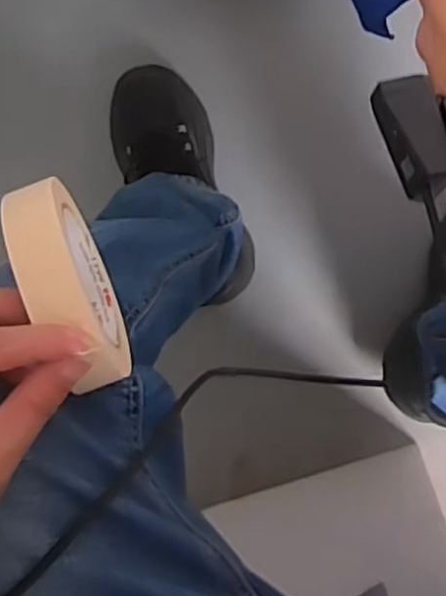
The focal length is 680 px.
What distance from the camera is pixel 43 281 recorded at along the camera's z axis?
0.30 meters

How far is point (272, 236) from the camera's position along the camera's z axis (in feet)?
2.73

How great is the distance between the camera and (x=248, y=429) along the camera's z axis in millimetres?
902

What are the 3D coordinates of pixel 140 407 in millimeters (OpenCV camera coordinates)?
(-47, 60, 406)

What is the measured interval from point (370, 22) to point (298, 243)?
0.37m

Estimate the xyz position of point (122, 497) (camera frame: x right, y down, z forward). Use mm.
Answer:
(-52, 101, 377)

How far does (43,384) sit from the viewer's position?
0.30 metres

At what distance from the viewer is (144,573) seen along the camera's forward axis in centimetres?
38.0

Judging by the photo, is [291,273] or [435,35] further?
[291,273]

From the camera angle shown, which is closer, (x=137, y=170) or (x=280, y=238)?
(x=137, y=170)

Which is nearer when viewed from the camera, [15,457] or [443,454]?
[15,457]

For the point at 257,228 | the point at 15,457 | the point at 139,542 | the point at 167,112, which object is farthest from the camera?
the point at 257,228

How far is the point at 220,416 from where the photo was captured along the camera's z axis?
2.925ft

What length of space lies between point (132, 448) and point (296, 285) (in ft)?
1.56

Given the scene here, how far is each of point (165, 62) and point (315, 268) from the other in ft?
1.02

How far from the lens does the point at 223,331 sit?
854mm

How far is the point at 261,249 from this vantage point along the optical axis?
837 millimetres

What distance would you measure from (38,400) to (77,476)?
7.5 cm

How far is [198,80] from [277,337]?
12.95 inches

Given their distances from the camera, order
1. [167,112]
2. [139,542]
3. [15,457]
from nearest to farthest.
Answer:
1. [15,457]
2. [139,542]
3. [167,112]

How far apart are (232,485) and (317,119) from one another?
0.47 metres

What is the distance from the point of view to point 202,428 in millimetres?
888

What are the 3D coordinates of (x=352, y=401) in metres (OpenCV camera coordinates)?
(0.167, 0.127, 0.899)
